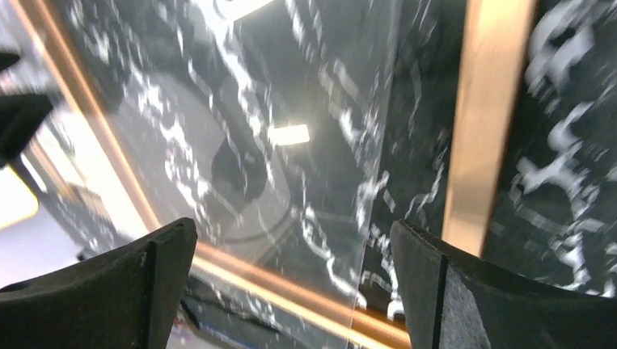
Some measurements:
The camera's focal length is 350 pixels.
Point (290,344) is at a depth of 39.9 cm.
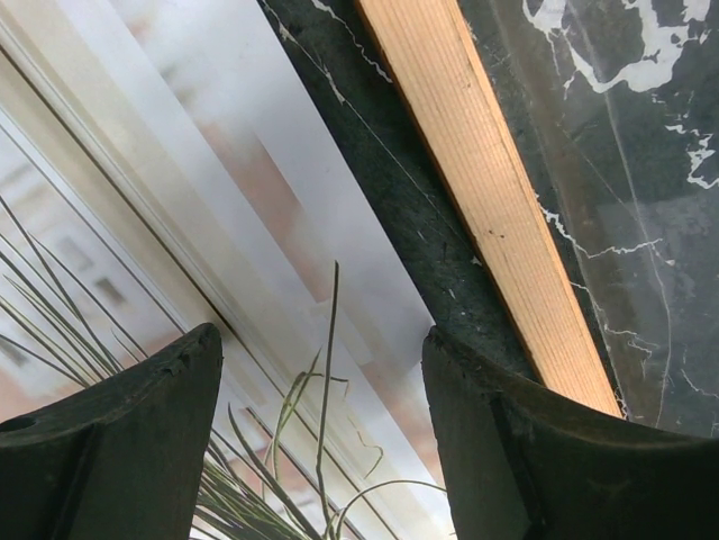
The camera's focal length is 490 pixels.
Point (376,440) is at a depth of 17.4 cm.
